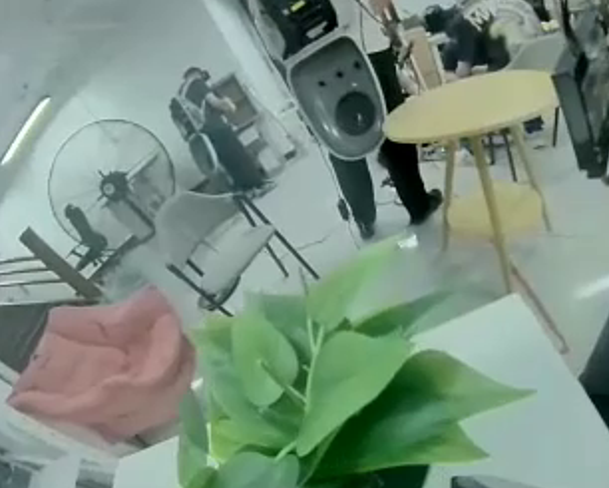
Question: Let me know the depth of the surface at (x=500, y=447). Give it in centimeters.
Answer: 14.4 centimeters

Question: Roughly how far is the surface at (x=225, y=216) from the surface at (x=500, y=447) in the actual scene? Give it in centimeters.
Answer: 171.1 centimeters

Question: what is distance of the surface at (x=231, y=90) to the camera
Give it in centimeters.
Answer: 387.8 centimeters

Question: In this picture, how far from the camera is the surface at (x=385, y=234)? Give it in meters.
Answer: 1.847 meters

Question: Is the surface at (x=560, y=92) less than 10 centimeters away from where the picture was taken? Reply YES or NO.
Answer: NO

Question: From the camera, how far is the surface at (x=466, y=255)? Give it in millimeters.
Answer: 1385 millimeters

